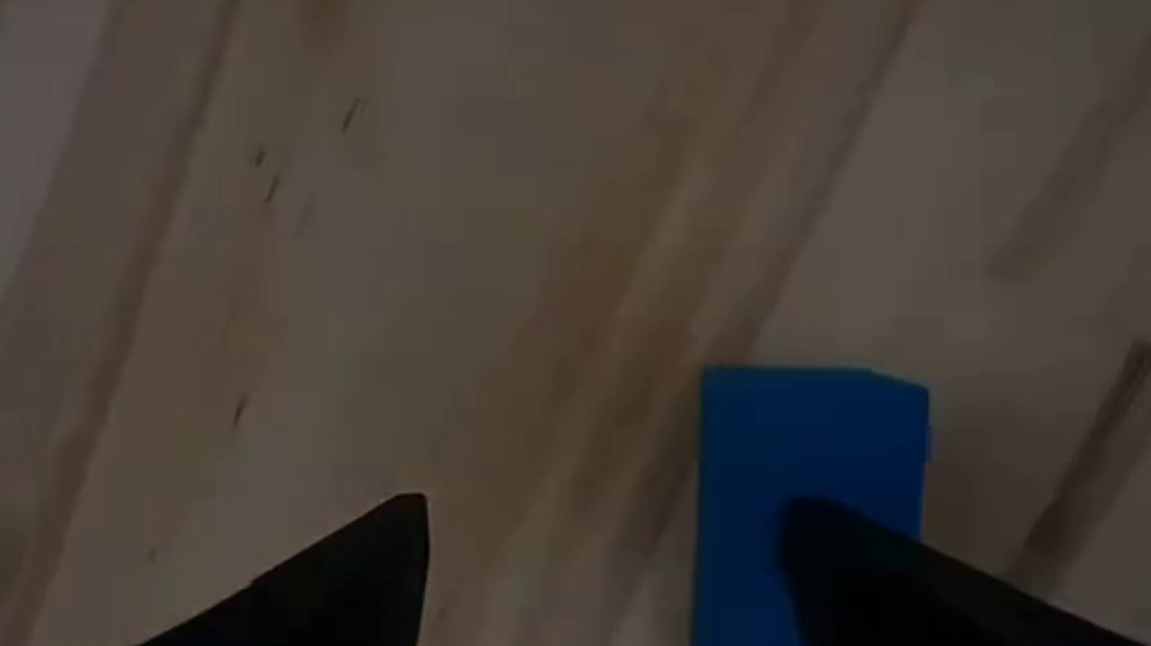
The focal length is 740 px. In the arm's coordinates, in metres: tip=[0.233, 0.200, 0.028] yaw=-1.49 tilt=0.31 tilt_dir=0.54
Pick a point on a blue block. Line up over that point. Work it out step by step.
Blue block: pixel (744, 558)
Going straight down, the gripper lands at: (625, 496)
Offset right in the picture ≈ 0.019 m
Offset up in the picture ≈ -0.004 m
Picture right, in the arm's axes = (cos(yaw), sin(yaw)) = (cos(-1.49), sin(-1.49)) = (0.081, -0.997)
Picture up, in the arm's axes = (-sin(yaw), cos(yaw)) = (0.997, 0.081)
Move = offset right × picture right + offset up × picture up = 0.019 × (0.081, -0.997) + (-0.004) × (0.997, 0.081) = (-0.002, -0.019) m
Target = tip + move = (0.233, 0.200) + (-0.002, -0.019) = (0.231, 0.181) m
Length of the move = √((-0.002)² + (-0.019)²) = 0.019 m
Lined up to begin with (within 0.02 m)? 0.019 < 0.02, so yes
